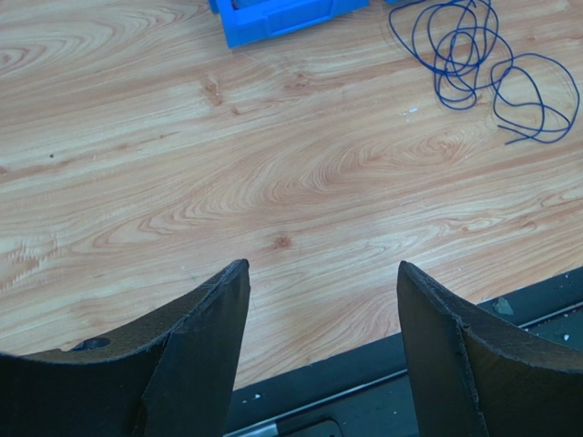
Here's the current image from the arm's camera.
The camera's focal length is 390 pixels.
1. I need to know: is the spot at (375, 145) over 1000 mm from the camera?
no
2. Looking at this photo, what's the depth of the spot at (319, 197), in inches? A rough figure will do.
15 in
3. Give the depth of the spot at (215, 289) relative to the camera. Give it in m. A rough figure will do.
0.11 m
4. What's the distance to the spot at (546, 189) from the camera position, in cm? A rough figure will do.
40 cm
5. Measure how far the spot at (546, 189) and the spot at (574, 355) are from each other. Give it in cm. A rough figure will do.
41 cm
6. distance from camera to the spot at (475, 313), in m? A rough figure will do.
0.09 m
